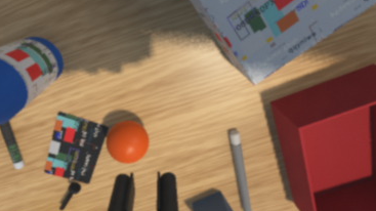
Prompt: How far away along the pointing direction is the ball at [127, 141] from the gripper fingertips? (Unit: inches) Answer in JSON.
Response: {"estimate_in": 3.4}

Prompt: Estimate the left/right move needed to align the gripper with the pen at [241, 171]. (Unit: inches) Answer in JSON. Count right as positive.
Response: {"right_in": 3.9}

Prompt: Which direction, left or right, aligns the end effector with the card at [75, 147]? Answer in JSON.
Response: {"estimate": "left"}

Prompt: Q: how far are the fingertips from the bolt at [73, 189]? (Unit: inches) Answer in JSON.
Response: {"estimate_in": 7.3}

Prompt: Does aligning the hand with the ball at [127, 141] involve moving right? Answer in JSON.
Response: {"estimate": false}

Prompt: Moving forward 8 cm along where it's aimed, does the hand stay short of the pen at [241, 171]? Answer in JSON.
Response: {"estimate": true}

